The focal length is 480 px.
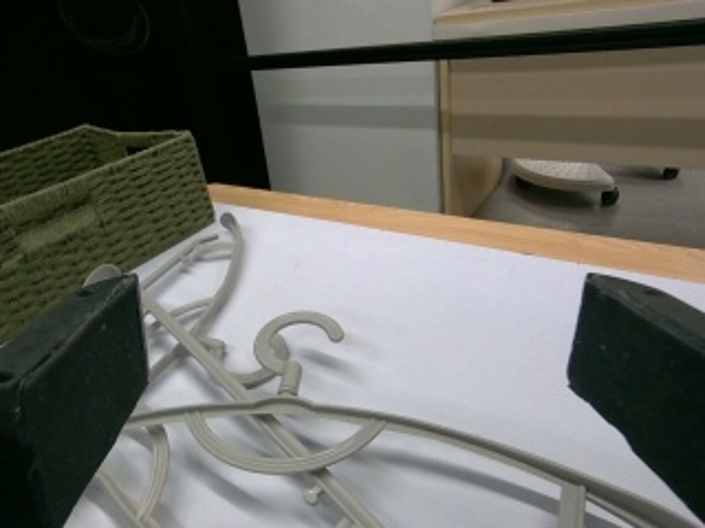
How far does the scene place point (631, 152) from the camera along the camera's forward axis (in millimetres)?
1296

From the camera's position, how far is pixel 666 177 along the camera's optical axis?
1.865 m

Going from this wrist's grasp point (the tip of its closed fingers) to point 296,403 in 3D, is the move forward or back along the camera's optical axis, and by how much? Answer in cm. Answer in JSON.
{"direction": "forward", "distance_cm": 19.3}

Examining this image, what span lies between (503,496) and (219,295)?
0.287m

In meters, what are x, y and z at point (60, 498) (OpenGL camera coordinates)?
(-0.042, -0.034, -0.065)

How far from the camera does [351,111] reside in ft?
5.231

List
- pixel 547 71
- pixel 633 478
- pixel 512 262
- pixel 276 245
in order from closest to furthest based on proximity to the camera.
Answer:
pixel 633 478 → pixel 512 262 → pixel 276 245 → pixel 547 71

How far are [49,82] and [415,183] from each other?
42.63 inches

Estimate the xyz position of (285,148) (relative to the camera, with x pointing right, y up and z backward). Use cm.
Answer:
(-25.4, 43.2, -177.7)

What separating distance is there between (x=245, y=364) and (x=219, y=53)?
131.8cm

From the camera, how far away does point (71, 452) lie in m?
0.068

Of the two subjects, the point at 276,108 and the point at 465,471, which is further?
the point at 276,108

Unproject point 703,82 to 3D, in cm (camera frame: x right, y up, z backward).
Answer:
(79.3, 41.2, -114.9)

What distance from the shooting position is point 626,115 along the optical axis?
125.3 centimetres

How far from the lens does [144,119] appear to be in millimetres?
1255

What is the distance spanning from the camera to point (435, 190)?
160.4 centimetres

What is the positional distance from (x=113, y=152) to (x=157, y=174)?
205mm

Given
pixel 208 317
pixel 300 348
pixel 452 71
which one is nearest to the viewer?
pixel 300 348

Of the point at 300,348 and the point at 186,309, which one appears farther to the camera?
the point at 186,309

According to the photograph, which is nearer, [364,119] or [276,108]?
[364,119]

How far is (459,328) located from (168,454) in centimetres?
22.8

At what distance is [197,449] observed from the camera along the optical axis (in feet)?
0.983

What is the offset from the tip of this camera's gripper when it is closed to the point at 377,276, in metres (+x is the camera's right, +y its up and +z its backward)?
(0.023, -0.003, -0.343)

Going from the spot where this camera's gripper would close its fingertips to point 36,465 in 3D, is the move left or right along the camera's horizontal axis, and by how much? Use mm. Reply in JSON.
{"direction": "left", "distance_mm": 42}

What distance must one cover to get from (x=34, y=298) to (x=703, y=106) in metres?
1.395

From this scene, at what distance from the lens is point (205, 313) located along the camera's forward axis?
41.6cm

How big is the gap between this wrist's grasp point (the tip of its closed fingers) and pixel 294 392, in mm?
218
